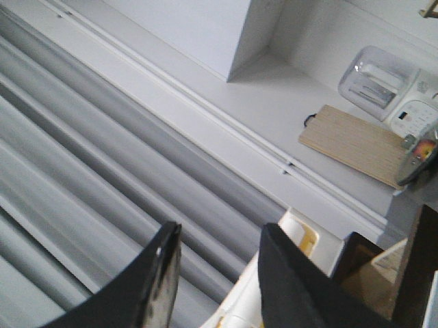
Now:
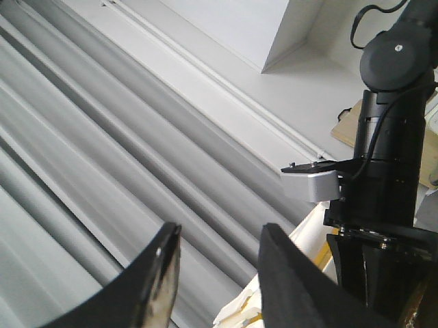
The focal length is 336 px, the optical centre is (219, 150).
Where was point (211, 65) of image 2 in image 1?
[176, 75]
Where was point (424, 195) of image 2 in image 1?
[392, 195]
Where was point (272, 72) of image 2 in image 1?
[236, 81]
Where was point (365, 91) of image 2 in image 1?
moved
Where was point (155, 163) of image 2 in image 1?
[121, 179]
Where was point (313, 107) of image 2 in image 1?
[280, 114]
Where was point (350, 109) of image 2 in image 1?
[315, 115]
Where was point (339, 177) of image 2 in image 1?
moved
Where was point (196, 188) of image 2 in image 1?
[166, 201]
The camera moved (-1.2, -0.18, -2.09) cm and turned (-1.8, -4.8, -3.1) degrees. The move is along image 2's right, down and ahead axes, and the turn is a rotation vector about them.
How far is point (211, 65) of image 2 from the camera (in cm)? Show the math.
Match in image 1: (176, 75)
Lens distortion: small
Without the rotation = (176, 75) rotated by (1.8, 4.8, 3.1) degrees = (209, 63)
Disparity in x = 209 − 211 = -2 px, too small to triangulate
Estimated depth ≈ 140.2 cm
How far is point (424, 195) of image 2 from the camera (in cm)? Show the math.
Match in image 1: (392, 195)
Lens distortion: small
Without the rotation = (392, 195) rotated by (1.8, 4.8, 3.1) degrees = (426, 197)
Disparity in x = 426 − 424 = 2 px, too small to triangulate
Estimated depth ≈ 112.7 cm
